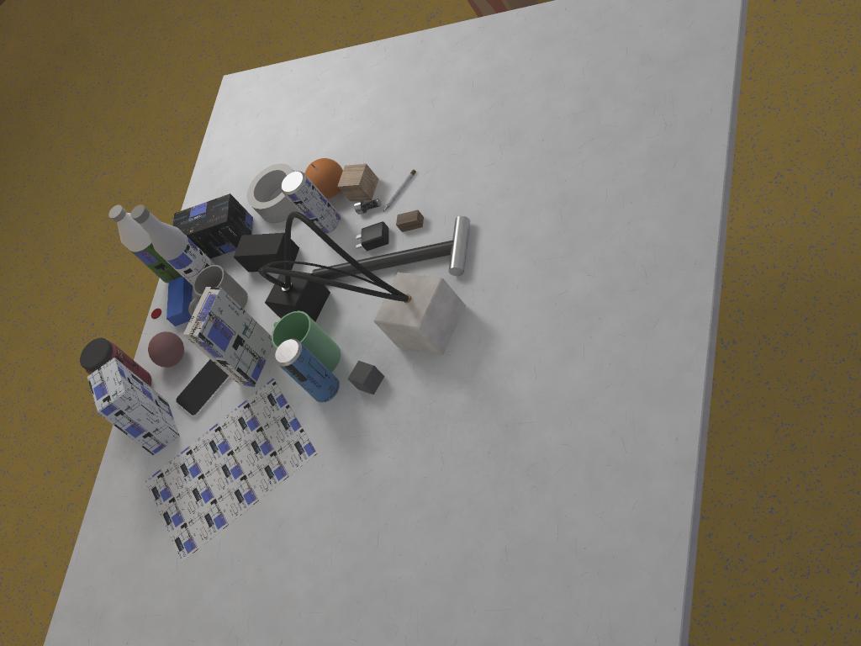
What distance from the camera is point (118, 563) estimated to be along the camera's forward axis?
8.678 feet

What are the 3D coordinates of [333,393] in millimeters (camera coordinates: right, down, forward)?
(-166, 120, 2604)

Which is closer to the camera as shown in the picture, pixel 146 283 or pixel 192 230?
pixel 192 230

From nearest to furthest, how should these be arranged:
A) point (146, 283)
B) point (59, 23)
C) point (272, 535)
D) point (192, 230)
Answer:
1. point (272, 535)
2. point (192, 230)
3. point (146, 283)
4. point (59, 23)

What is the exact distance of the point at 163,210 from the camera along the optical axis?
14.820 ft

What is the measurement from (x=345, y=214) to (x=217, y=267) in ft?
0.850

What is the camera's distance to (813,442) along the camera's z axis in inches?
121.90

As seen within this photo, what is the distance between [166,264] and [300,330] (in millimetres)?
399

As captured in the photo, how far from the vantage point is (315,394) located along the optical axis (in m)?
2.594

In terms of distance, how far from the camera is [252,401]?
2.701 meters

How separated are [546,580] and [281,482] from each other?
1.827ft

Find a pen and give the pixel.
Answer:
[400,189]

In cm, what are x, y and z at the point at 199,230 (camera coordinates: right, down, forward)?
(-44.0, -17.5, 289.4)

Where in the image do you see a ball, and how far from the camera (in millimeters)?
(166, 349), 2800 millimeters

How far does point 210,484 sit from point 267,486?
12.5cm

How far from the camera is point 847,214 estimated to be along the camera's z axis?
3356 mm

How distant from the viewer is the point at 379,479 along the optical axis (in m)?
2.469

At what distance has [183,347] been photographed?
2830mm

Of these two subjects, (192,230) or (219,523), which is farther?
(192,230)
